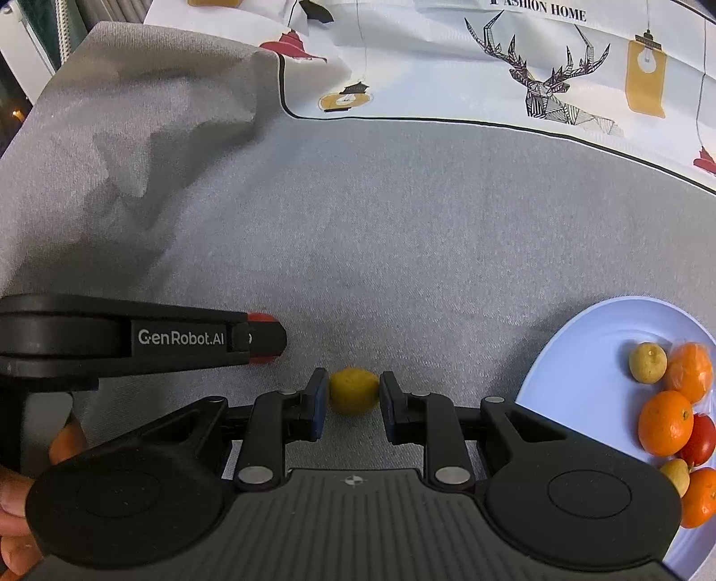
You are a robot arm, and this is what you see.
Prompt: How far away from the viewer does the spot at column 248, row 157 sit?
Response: roughly 31.1 centimeters

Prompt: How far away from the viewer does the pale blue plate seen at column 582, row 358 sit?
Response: roughly 16.6 centimeters

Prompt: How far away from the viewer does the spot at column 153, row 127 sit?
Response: roughly 19.1 centimeters

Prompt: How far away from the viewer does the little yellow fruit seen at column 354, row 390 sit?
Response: roughly 13.4 centimeters

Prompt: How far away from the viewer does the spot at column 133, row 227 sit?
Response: roughly 21.3 centimeters

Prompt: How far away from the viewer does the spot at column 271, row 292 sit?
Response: roughly 23.6 centimeters

